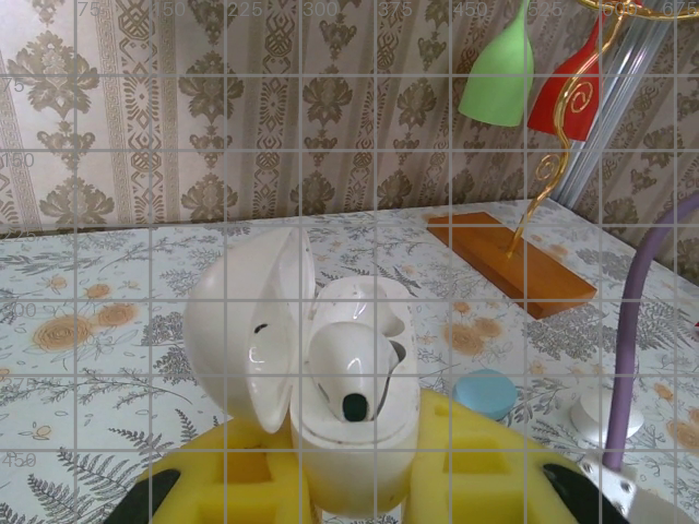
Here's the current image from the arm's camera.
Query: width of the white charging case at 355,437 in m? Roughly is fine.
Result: 0.04
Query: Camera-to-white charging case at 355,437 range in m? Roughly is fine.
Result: 0.06
